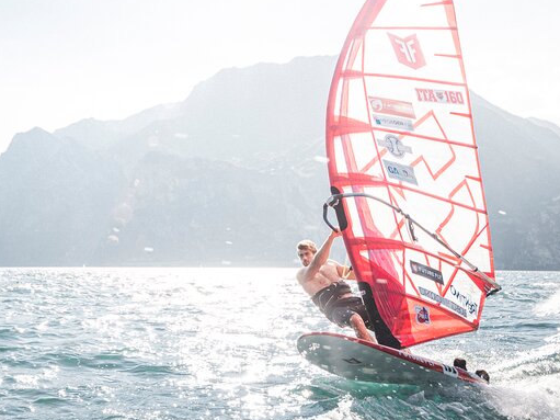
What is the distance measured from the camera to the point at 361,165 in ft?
35.9

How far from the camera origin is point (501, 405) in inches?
411

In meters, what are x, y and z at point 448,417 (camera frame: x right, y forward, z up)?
(2.51, 9.50, -3.31)

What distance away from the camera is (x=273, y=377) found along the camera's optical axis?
1191 cm

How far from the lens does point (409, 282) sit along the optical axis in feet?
37.7

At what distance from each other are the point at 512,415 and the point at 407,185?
4.19 metres

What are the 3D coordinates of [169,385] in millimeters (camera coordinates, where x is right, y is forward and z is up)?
(-2396, 10703, -3662)

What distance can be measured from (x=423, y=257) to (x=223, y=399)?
4.91 metres

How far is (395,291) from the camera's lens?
11445mm

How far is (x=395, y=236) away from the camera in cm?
1119

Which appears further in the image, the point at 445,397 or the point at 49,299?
the point at 49,299

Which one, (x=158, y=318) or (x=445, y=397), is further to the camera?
(x=158, y=318)

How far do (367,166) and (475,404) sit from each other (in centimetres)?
456

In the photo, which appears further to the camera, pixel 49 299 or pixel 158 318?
pixel 49 299

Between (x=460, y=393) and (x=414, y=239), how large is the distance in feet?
9.41

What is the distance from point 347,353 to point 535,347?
32.2 feet

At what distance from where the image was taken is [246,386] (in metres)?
11.0

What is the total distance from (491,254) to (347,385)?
155 inches

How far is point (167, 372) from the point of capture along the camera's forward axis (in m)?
11.9

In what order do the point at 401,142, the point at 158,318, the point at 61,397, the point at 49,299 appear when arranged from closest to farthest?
1. the point at 61,397
2. the point at 401,142
3. the point at 158,318
4. the point at 49,299

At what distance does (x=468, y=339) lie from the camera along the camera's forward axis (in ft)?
66.6

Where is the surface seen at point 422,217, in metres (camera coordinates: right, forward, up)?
(2.62, 11.26, -0.12)

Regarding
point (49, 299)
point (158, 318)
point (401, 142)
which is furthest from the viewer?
point (49, 299)
